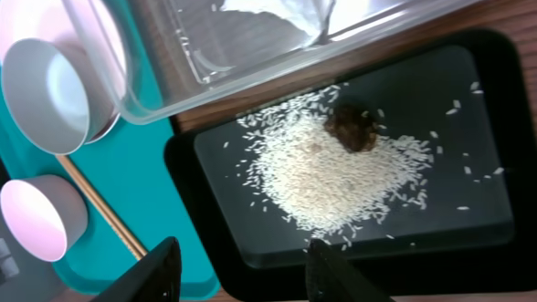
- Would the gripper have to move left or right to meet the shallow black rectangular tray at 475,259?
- right
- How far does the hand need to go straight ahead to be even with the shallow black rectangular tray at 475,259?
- 4.4 in
